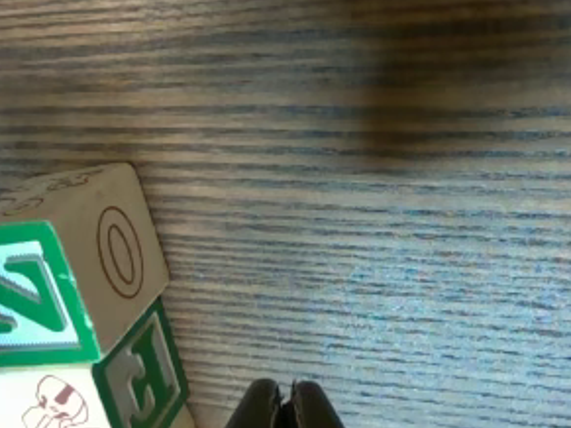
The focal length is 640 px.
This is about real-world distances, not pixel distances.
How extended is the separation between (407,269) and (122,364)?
62mm

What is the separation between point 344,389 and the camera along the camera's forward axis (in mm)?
146

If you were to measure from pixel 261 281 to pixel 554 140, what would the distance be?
6.6cm

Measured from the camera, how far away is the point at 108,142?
13.7 centimetres

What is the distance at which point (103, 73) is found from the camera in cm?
13.0

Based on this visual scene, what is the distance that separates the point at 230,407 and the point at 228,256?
0.042 meters

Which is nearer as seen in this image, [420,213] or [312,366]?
[420,213]

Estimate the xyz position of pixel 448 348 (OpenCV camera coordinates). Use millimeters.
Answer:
(34, 28, 135)

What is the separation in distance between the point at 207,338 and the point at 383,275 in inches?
1.82

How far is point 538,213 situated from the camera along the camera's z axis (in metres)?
0.118

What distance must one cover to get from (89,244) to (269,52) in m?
0.050

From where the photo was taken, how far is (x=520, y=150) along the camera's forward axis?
0.374 feet

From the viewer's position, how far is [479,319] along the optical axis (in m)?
0.130

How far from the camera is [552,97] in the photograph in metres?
0.109

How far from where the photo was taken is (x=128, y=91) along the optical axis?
13.0 cm

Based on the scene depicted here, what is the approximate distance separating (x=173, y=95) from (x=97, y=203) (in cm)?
2.6

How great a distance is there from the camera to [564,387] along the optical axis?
131 millimetres

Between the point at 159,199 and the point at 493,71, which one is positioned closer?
the point at 493,71

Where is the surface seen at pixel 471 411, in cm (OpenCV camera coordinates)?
(4.0, 4.2, 14.0)

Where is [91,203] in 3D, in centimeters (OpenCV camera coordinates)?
(-3.8, -0.2, 12.3)
